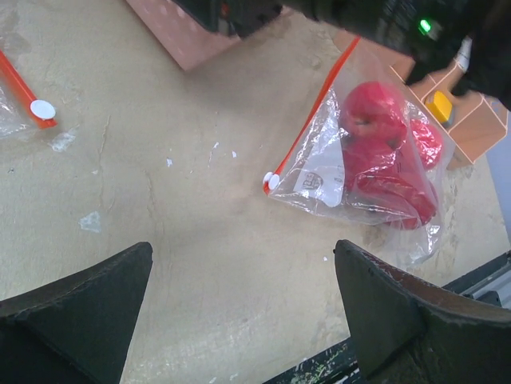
Q: how far do I still have to push forward to be even with the orange zip strip at (346, 54)
Use centimetres.
A: Approx. 29.2 centimetres.
Q: Tell me whether the orange zip strip at (346, 54) is left or right of the end effector.
A: Right.
